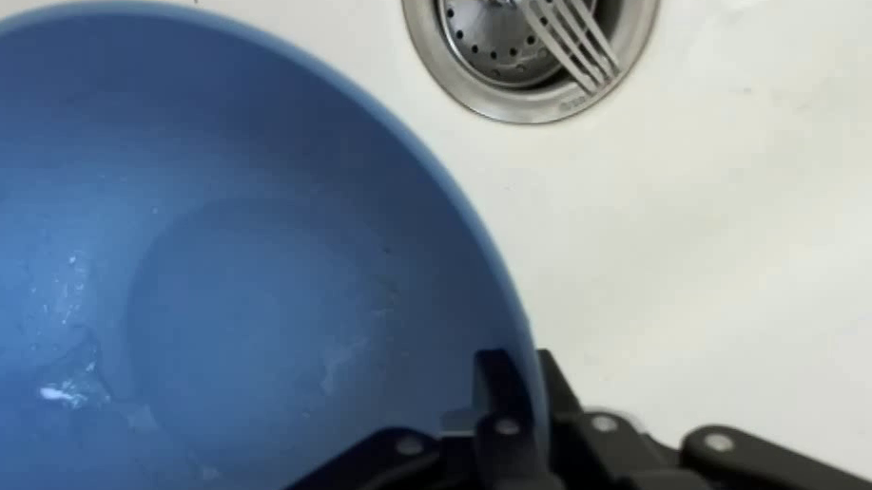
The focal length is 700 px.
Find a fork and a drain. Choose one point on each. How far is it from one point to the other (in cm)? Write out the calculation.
Fork: pixel (566, 31), depth ≈ 30.5 cm
Drain: pixel (443, 46), depth ≈ 30.0 cm
Difference in the image plane ≈ 5.4 cm
Depth difference = 30.5 - 30.0 = 0.5 cm
Total distance = √(difference in the image plane² + depth difference²) = √(5.4² + 0.5²) = 5.4 cm
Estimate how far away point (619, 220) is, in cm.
32.5
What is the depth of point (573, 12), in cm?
30.3
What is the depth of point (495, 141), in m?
0.31
